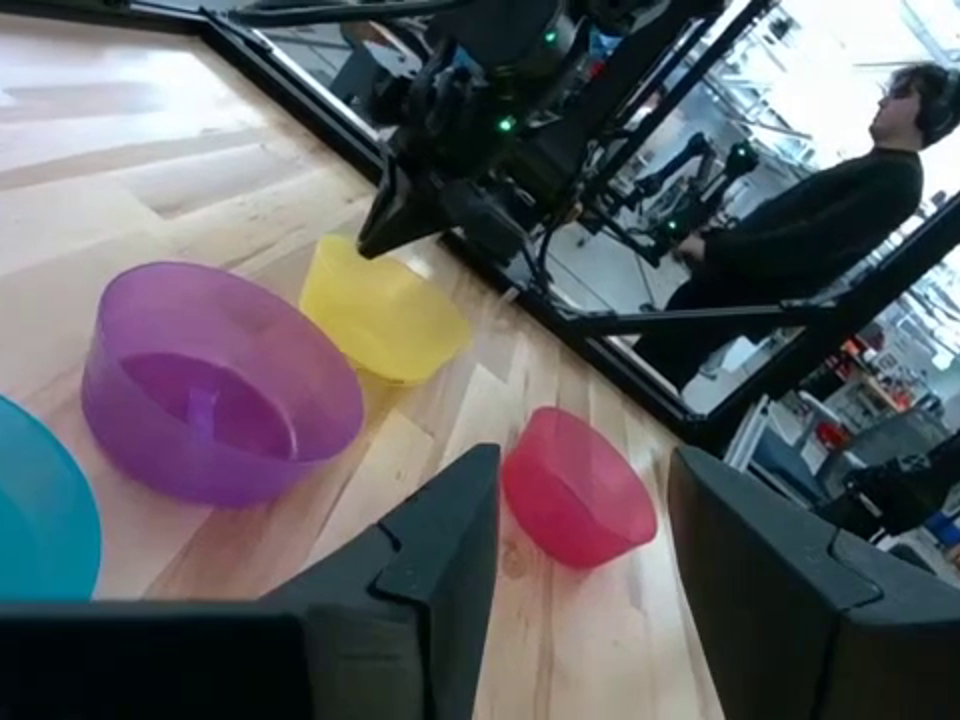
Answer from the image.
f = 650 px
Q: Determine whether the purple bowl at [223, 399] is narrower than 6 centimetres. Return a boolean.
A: false
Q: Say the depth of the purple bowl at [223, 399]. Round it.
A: 32 centimetres
